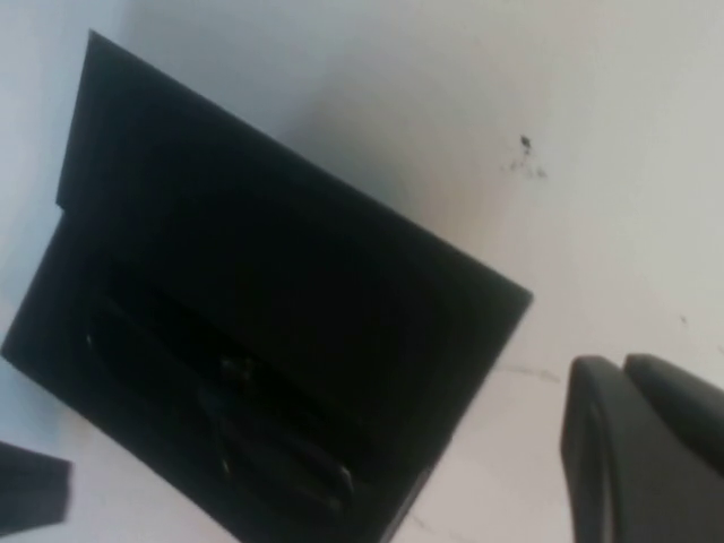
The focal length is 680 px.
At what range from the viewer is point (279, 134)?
305mm

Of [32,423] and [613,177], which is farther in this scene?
[32,423]

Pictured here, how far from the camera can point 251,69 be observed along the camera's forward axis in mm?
310

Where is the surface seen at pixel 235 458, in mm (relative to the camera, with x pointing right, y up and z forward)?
(-44, -62, 247)

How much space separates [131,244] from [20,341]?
0.226 feet

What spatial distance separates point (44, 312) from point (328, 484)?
0.135m

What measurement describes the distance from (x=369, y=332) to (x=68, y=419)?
181 millimetres

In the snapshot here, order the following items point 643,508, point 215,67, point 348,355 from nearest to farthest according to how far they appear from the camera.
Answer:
1. point 643,508
2. point 348,355
3. point 215,67

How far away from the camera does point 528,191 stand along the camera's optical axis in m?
0.255

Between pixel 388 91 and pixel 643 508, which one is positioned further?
pixel 388 91

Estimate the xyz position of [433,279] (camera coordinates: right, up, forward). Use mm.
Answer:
(23, 2, 210)

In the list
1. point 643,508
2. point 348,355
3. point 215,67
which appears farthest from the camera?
point 215,67

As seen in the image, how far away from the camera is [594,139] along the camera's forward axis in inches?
9.66

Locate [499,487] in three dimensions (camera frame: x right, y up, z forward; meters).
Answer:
(0.052, -0.075, 0.258)

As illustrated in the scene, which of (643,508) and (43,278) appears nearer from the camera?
(643,508)

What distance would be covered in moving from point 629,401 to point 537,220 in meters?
0.163

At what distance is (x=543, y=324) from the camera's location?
0.825 ft

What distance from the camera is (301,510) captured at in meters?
0.237

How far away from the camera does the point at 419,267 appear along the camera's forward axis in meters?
0.211

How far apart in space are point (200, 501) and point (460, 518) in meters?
0.097

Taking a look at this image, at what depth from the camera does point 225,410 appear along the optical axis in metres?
0.248

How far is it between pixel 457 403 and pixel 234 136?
114mm

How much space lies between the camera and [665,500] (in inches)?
2.88
